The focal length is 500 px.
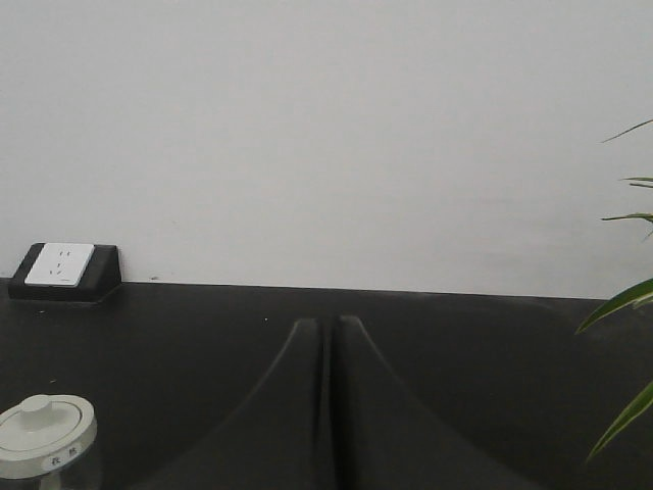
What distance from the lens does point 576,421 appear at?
55.6 cm

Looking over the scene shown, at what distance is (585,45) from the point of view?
74.7cm

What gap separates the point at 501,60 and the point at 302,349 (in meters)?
0.756

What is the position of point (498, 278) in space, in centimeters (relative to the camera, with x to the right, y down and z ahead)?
(29.2, 8.9, 87.5)

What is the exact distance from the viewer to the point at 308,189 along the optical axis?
0.837m

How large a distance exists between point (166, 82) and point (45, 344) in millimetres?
421

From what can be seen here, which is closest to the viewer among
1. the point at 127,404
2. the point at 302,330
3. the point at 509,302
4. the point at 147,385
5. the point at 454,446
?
the point at 454,446

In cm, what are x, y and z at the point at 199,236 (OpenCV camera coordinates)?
(-22.5, 1.6, 87.3)

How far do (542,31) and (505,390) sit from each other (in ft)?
1.669

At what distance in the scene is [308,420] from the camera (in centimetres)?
7.6

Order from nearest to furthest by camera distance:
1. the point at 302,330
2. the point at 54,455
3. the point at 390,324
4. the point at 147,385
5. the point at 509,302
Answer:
the point at 302,330
the point at 54,455
the point at 147,385
the point at 390,324
the point at 509,302

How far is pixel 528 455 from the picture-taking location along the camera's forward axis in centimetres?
49.9

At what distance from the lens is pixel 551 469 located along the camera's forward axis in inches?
18.99

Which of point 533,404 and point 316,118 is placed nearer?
point 533,404

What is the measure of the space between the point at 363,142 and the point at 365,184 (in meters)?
0.069

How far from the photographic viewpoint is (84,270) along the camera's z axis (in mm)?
835

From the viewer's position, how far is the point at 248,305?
80.4 centimetres

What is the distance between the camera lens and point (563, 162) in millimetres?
809

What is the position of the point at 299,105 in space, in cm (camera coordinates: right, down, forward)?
(-4.7, -19.1, 79.2)

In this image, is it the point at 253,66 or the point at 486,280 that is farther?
the point at 486,280

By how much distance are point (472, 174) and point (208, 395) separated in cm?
52.1

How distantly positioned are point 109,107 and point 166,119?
0.093m

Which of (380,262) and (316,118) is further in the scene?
(380,262)
